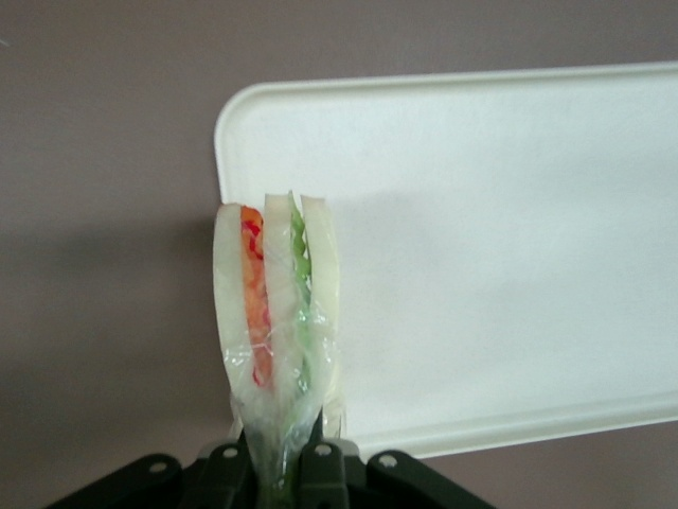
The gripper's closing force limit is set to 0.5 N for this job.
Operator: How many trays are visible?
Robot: There is one tray.
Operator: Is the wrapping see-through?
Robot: Yes, it's clear
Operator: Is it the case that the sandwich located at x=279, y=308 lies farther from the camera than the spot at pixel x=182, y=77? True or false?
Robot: False.
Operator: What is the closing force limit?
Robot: The closing force limit is 0.5 N.
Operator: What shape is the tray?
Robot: Rectangular with rounded corners
